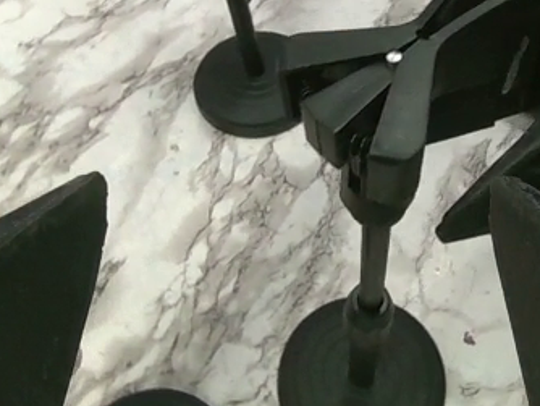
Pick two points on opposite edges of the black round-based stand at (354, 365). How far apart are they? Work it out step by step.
Actual size ≈ 10.6 cm
Edges: (279, 398), (427, 334)
Apparent size = √((427 − 279)² + (398 − 334)²) = 161 px
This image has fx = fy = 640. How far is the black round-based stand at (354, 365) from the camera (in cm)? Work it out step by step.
Distance = focal length × actual size ÷ apparent size = 640 × 10.6 ÷ 161 = 42.1 cm
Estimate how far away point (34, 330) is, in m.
0.11
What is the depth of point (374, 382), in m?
0.40
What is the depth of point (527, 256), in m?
0.12
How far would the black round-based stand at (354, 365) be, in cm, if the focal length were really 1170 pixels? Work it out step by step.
Distance = focal length × actual size ÷ apparent size = 1170 × 10.6 ÷ 161 = 77.0 cm
